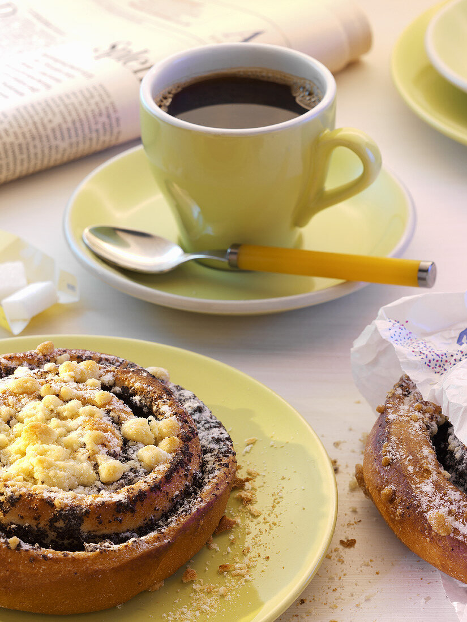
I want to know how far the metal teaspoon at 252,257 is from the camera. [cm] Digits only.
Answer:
40
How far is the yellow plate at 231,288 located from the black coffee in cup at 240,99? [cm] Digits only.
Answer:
8
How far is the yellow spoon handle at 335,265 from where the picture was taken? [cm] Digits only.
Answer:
39
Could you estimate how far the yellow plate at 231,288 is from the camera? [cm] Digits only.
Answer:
41
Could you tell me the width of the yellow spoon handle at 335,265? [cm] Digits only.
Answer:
1
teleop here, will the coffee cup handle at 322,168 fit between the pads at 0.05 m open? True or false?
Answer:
True
